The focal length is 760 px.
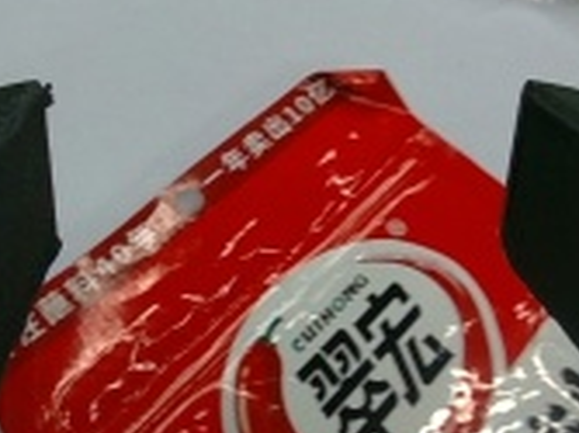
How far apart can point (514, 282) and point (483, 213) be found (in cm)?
2.3

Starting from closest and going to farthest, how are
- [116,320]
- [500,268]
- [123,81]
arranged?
[116,320]
[500,268]
[123,81]

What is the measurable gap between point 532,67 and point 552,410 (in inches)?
4.97

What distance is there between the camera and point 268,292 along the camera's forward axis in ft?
0.68

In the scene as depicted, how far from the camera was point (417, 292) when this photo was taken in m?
0.21

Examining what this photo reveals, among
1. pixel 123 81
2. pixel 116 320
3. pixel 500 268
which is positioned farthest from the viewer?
pixel 123 81

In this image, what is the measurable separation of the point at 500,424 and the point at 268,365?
0.06m

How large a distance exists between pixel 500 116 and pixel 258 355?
122mm

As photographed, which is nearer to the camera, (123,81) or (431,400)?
(431,400)

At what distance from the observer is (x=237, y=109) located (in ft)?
0.81

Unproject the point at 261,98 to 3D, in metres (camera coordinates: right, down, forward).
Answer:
(-0.010, -0.040, 0.250)

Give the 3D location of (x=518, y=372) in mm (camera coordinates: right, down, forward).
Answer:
(60, 41, 207)

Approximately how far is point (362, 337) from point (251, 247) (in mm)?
38

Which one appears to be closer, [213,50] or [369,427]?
[369,427]

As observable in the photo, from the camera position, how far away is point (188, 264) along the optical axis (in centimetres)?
20.3

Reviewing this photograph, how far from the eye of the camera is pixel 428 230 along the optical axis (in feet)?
0.74

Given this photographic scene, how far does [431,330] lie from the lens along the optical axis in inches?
8.31

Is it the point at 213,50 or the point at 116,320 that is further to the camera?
the point at 213,50

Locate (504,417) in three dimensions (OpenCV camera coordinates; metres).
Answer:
(0.054, 0.051, 0.200)

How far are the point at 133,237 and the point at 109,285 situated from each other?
0.01 meters

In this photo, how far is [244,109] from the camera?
24.7cm

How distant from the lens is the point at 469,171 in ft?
0.78

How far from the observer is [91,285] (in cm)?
19.3
